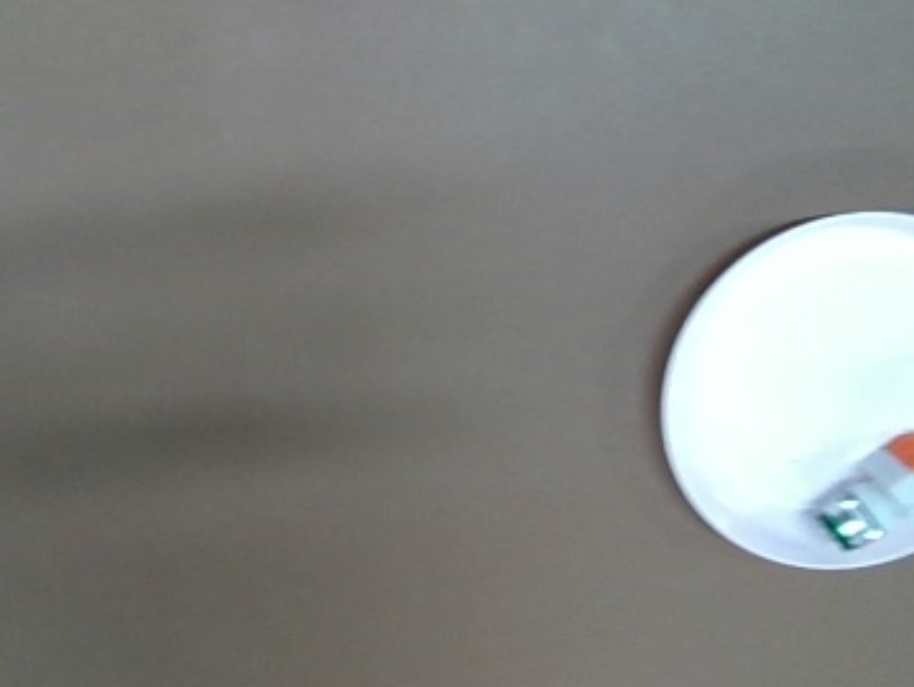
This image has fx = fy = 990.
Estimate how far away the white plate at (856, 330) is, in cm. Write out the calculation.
Real size ≈ 17.9 cm
Edges: (854, 215), (854, 565)
Size in pixels = 565 - 215 = 350 px
Distance from the camera = focal length · real size / size in pixels = 990 · 17.9 / 350 = 50.6 cm
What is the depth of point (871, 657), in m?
0.543
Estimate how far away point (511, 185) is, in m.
0.480
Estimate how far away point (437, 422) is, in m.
0.514
